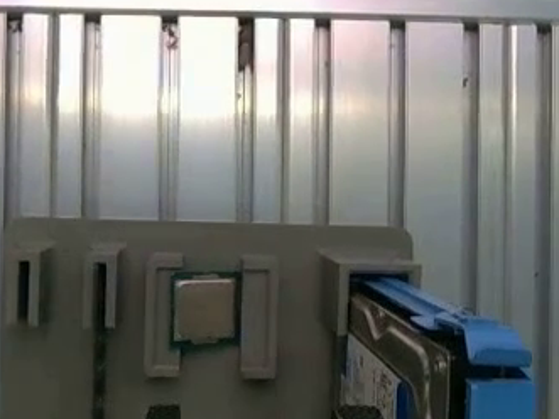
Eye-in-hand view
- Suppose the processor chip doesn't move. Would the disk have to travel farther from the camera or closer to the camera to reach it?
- farther
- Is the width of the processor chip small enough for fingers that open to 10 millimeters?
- no
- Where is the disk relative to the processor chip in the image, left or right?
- right
